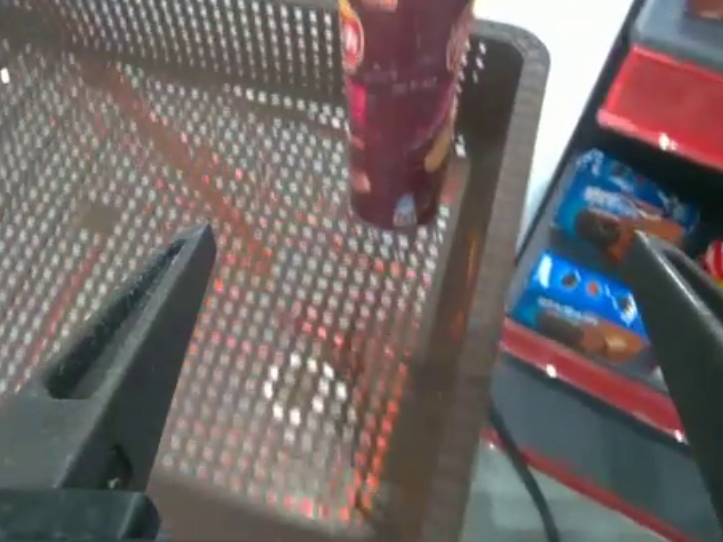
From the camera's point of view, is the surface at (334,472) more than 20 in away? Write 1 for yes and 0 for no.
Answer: 0
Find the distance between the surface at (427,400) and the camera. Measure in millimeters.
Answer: roughly 318 mm
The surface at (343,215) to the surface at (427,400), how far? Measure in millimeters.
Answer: roughly 144 mm
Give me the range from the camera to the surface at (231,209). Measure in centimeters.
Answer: roughly 38.6 cm
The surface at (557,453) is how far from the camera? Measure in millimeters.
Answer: roughly 956 mm
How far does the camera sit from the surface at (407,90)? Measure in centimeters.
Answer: roughly 23.9 cm
